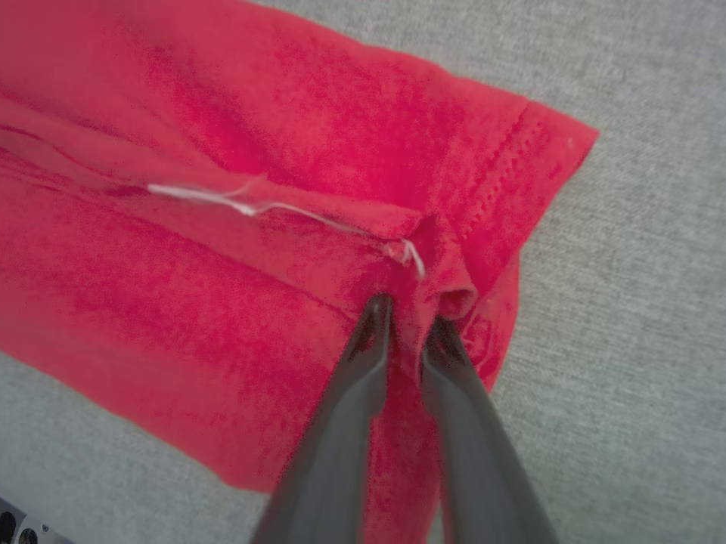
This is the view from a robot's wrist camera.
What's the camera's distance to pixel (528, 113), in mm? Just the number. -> 90
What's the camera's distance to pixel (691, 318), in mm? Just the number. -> 87
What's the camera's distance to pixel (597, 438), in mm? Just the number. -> 91
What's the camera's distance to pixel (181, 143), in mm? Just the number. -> 116
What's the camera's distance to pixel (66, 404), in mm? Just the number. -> 128
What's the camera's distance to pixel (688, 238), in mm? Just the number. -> 88
